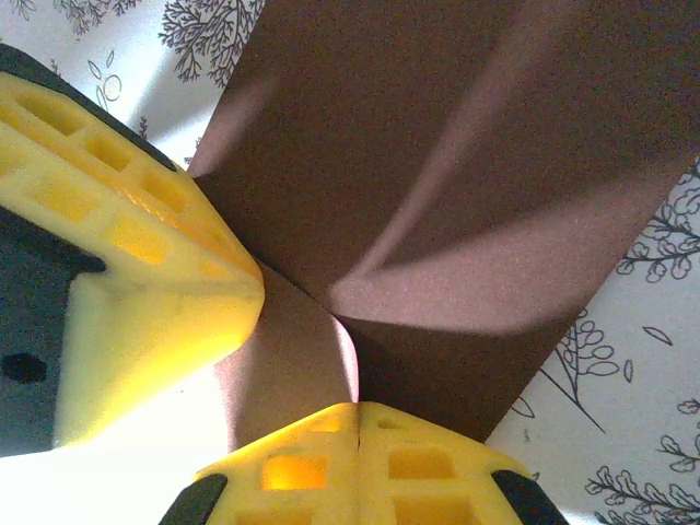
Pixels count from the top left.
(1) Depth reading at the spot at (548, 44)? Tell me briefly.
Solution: Roughly 8.0 cm from the viewpoint.
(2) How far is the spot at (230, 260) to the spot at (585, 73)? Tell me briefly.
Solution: 7.7 cm
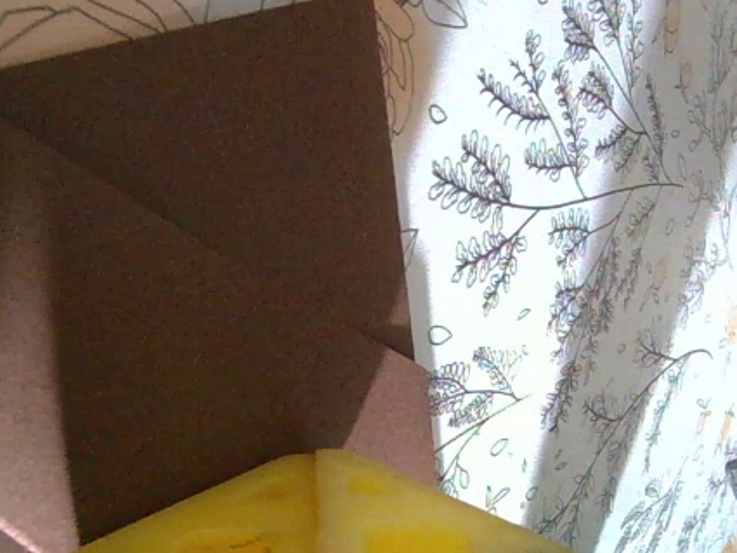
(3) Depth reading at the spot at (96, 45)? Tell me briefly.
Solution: Roughly 6.2 cm from the viewpoint.
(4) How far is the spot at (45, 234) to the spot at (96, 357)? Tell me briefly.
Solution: 1.4 cm
